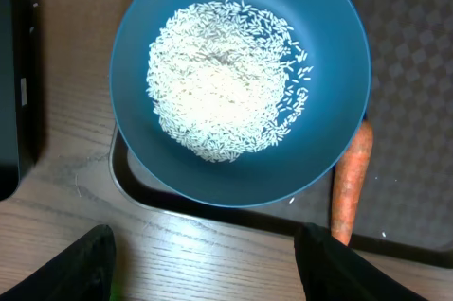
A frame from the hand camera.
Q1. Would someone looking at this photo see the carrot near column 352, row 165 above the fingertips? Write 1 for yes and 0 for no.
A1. 1.

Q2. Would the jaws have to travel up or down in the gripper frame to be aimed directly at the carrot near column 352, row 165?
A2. In the gripper's frame, pointing straight at the carrot near column 352, row 165 requires the gripper to move down.

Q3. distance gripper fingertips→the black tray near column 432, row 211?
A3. The separation between the fingertips and the black tray near column 432, row 211 measures 34.0 centimeters.

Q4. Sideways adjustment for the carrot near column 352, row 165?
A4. With respect to the gripper tips, the lateral displacement of the carrot near column 352, row 165 is 13.3 centimeters right.

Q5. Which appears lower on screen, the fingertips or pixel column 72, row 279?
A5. In the frame, pixel column 72, row 279 appears lower than the fingertips.

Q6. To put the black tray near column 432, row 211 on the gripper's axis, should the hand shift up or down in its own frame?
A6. In the gripper's own frame, the vertical direction toward the black tray near column 432, row 211 is down.

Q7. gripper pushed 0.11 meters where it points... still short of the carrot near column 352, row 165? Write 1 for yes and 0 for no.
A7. 1

